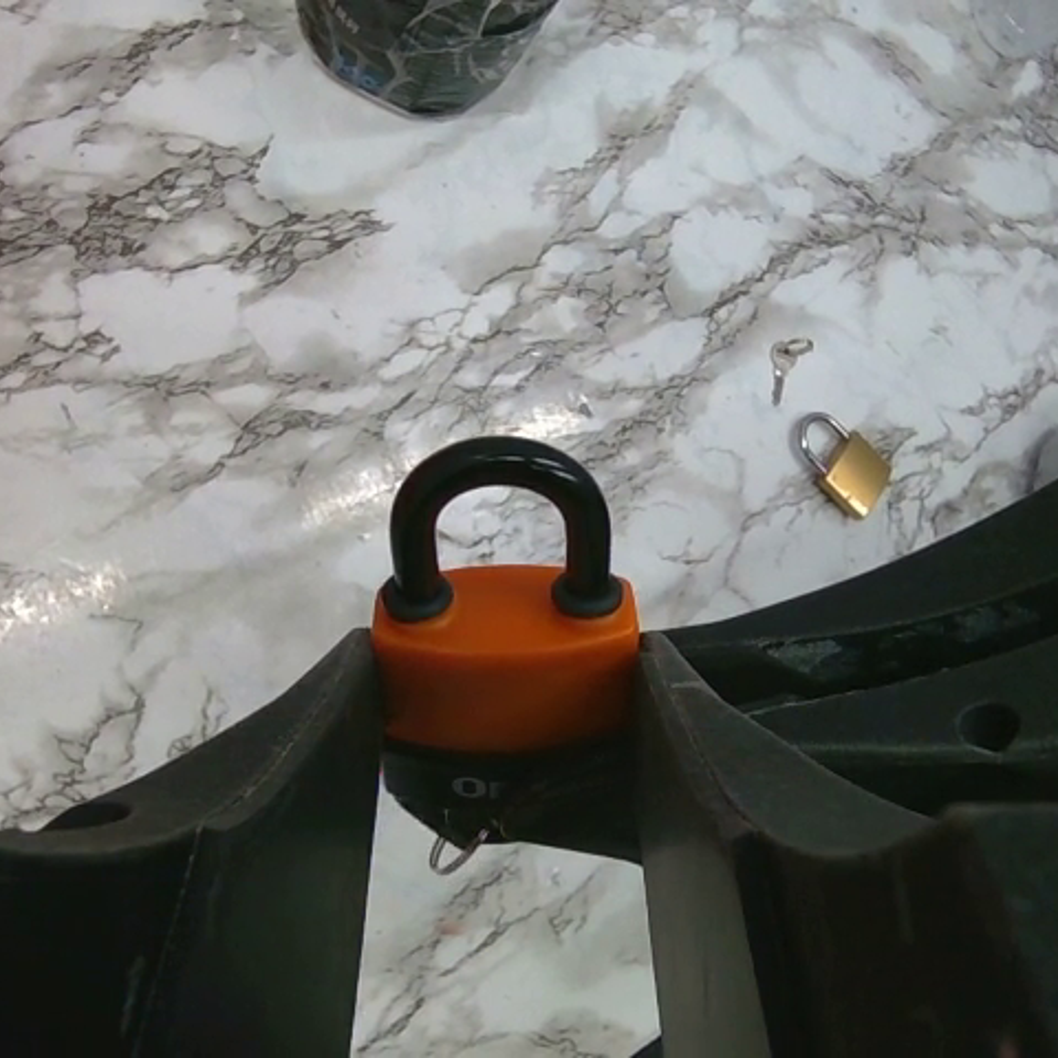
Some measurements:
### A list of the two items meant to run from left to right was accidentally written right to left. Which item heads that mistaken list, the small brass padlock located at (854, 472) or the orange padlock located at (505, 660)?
the small brass padlock

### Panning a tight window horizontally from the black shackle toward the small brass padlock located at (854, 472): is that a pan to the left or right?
right

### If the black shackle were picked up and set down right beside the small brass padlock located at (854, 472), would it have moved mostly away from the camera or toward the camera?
away from the camera

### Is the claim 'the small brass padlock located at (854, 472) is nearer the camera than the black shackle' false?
yes

